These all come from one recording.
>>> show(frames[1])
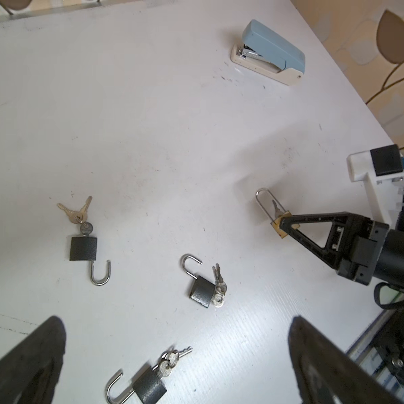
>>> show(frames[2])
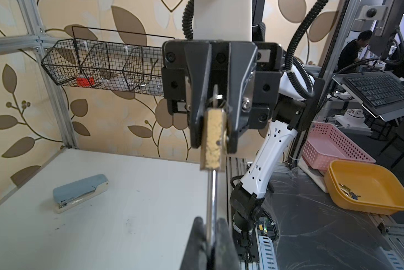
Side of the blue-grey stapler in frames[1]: right.
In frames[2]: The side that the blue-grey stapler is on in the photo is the left.
